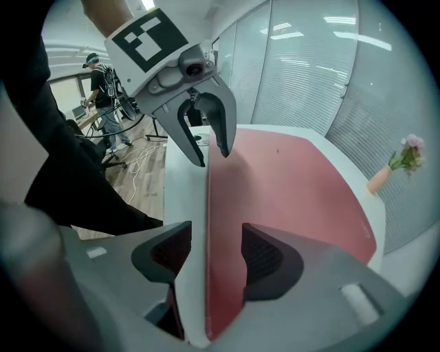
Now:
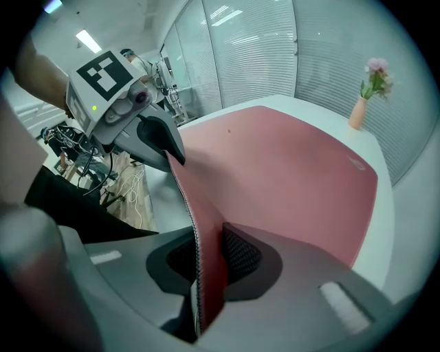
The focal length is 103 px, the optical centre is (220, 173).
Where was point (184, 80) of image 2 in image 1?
[226, 79]
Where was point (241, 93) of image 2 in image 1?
[275, 112]
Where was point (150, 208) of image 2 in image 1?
[147, 186]
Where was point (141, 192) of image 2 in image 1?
[144, 167]
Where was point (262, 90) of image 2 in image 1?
[296, 117]
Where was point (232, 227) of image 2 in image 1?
on the gripper
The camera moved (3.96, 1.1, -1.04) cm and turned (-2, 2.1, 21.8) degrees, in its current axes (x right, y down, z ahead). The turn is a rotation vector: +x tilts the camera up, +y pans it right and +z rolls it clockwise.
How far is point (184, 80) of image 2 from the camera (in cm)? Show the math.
Match in image 1: (226, 79)
Lens distortion: too large to triangulate
Depth ≈ 186.5 cm
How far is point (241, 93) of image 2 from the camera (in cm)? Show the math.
Match in image 1: (275, 112)
Lens distortion: too large to triangulate
Depth ≈ 104.3 cm
